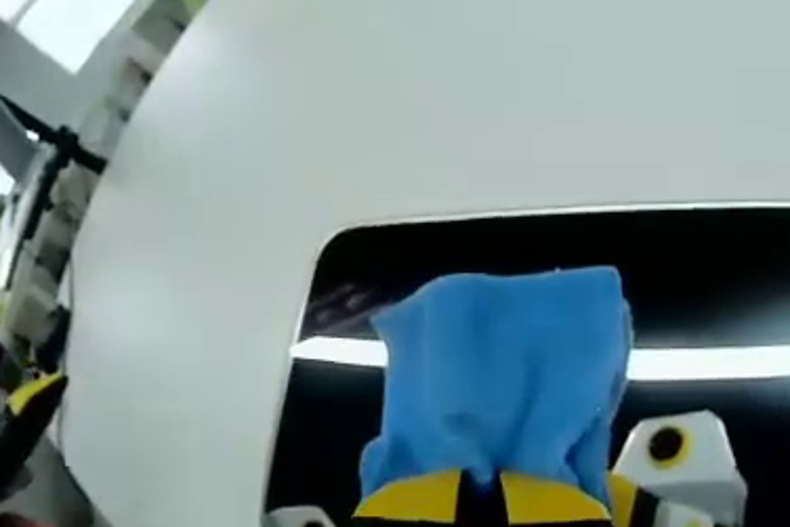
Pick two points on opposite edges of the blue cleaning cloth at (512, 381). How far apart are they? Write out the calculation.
True size ≈ 6.6 cm
Opposite edges: (386, 377), (621, 385)
Apparent size = √((621 − 386)² + (385 − 377)²) = 235 px
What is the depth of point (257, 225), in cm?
25.1
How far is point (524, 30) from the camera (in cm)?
21.2
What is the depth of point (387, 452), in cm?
12.1
